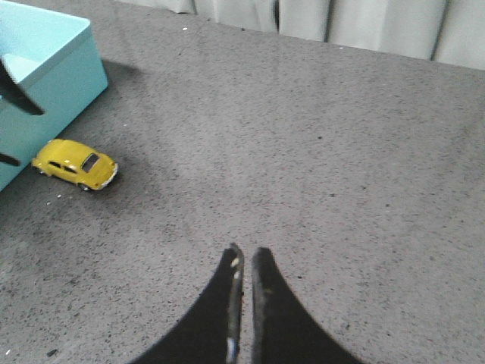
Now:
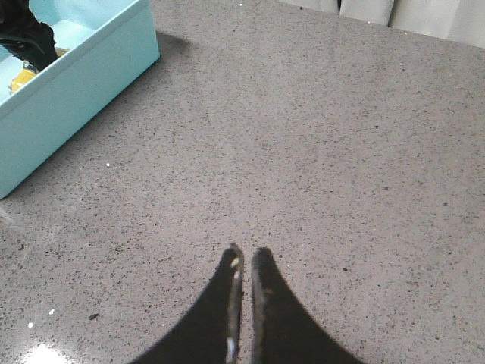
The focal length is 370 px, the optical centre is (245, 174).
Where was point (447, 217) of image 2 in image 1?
[389, 217]
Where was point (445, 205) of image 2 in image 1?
[388, 207]
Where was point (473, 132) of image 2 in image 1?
[407, 136]
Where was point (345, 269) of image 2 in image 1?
[299, 277]
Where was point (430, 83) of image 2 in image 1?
[366, 93]
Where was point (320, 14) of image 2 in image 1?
[261, 34]
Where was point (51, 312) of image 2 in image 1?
[7, 352]
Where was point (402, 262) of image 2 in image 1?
[352, 265]
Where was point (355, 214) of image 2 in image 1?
[305, 222]
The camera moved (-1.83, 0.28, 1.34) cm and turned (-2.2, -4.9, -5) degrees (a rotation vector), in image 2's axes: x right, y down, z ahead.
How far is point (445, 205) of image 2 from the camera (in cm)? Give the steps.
In image 1: (388, 207)
Lens distortion: small
Without the rotation = (388, 207) rotated by (2.2, 4.9, 5) degrees = (422, 208)
Parallax in x = 422 - 445 = -23 px
Pixels from centre = 422 - 245 = 177 px
Depth = (focal length * move right - pixels from centre * move ahead) / parallax = (370 * (-1.83) - 177 * 1.34) / (-23) = (-677.1 - 237.18) / (-23) = -914.28 / (-23) = 39.8 cm
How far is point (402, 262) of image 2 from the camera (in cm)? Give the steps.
In image 1: (352, 265)
Lens distortion: small
Without the rotation = (352, 265) rotated by (2.2, 4.9, 5) degrees = (378, 263)
Parallax in x = 378 - 402 = -24 px
Pixels from centre = 378 - 245 = 133 px
Depth = (focal length * move right - pixels from centre * move ahead) / parallax = (370 * (-1.83) - 133 * 1.34) / (-24) = (-677.1 - 178.22) / (-24) = -855.32 / (-24) = 35.6 cm
